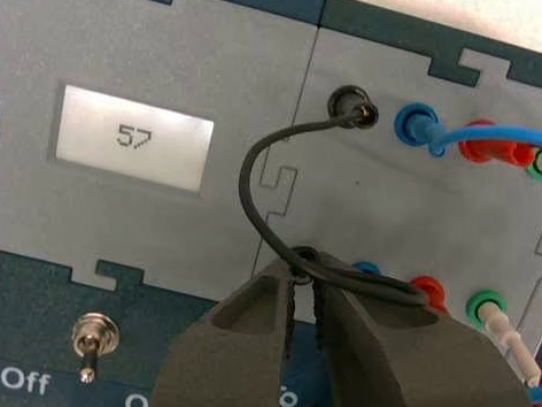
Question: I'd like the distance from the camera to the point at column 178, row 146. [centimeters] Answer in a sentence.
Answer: From where the picture was taken, the point at column 178, row 146 is about 16.1 centimeters away.

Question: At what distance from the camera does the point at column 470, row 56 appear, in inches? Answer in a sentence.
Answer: The point at column 470, row 56 appears at a camera distance of 5.9 inches.

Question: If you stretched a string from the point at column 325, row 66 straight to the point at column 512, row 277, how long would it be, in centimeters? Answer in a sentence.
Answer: From the point at column 325, row 66 to the point at column 512, row 277 it is 10.0 centimeters.

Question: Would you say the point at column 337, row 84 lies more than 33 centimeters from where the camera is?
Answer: no

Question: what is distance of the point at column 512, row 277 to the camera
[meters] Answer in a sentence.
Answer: The point at column 512, row 277 appears at a camera distance of 0.174 meters.

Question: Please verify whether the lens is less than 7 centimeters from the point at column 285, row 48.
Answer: no

